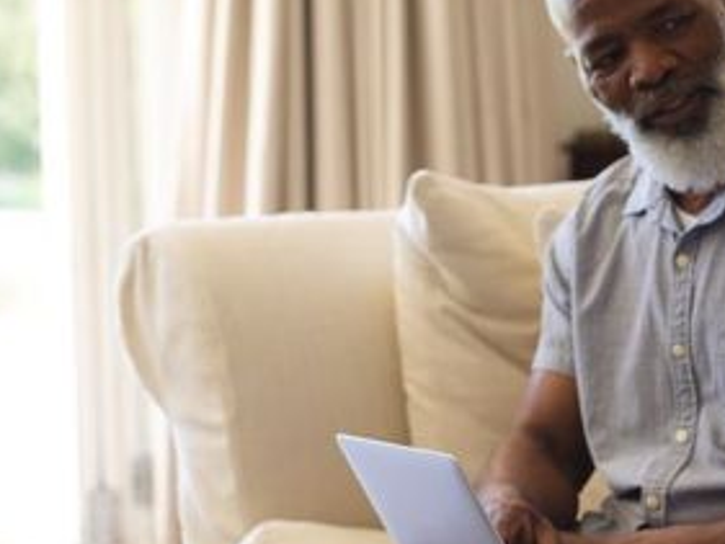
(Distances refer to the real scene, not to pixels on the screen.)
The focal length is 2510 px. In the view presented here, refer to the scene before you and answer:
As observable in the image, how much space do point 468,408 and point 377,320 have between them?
0.59 ft

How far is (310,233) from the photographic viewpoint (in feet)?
9.79

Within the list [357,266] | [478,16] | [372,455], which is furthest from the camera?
[478,16]

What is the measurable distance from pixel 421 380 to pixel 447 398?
0.04 metres

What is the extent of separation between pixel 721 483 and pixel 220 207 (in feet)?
9.37

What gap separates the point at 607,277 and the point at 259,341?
0.49m

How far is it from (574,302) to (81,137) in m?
2.93

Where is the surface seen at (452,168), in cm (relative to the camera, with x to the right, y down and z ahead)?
(19, -21, 519)

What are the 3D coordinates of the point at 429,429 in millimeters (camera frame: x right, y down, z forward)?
(75, 176, 2814)

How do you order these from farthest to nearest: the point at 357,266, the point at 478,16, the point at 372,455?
the point at 478,16, the point at 357,266, the point at 372,455

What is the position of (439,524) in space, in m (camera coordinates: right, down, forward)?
(0.07, 0.22, 2.16)

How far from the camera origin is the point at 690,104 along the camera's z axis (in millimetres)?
2423

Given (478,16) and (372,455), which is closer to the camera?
(372,455)

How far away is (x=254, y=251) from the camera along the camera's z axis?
2904 mm

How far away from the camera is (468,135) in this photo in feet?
17.2

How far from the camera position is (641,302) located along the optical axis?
97.6 inches

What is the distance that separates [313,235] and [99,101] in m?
2.45

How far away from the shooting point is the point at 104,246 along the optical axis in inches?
211

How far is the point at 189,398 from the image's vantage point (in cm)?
287

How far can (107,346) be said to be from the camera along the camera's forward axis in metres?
5.35

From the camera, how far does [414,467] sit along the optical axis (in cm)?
212

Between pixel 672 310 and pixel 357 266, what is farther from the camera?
pixel 357 266
